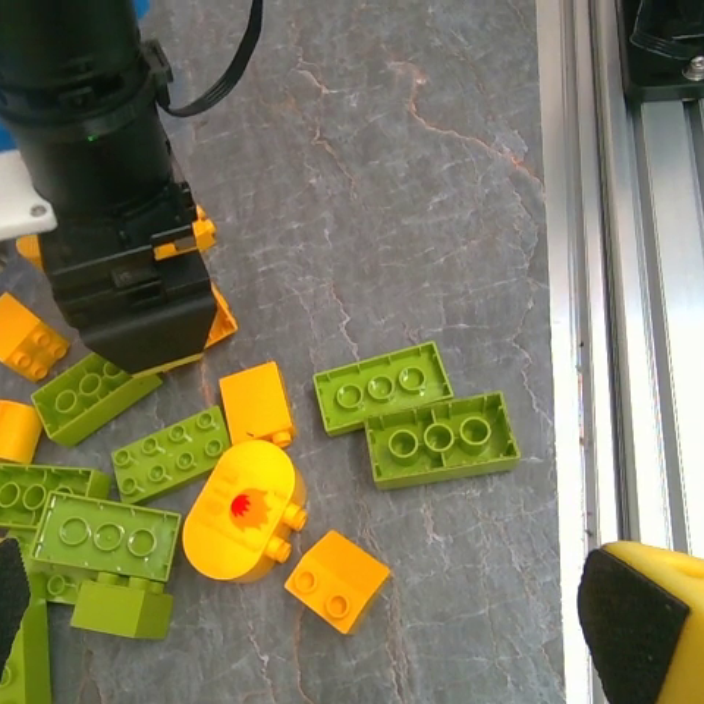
TCP lateral offset to the small orange brick (millimeters):
right 15
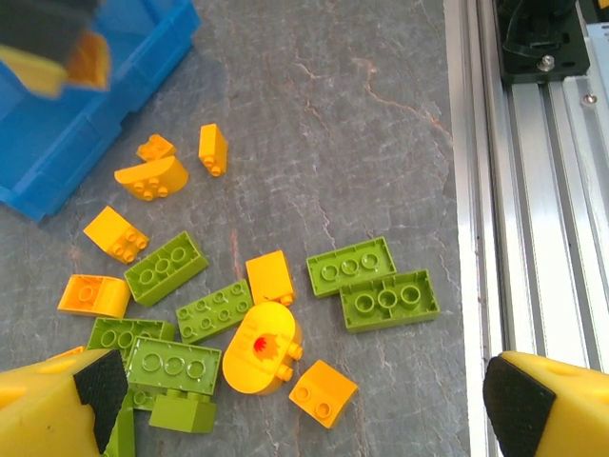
TCP lateral offset to the green bricks (millimeters):
right 53
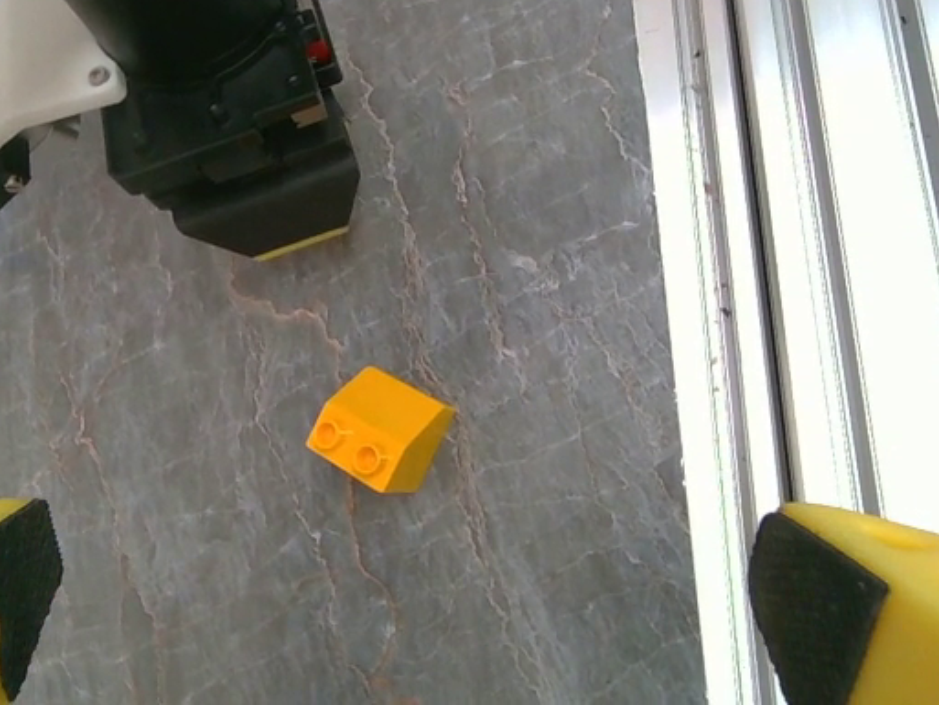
TCP lateral offset to the aluminium rail at [808, 156] (millimeters):
right 126
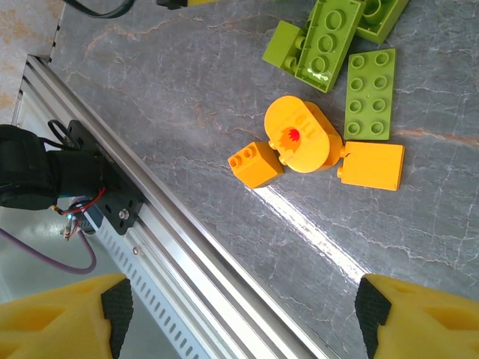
TCP lateral offset to the small orange brick (millimeters):
right 11
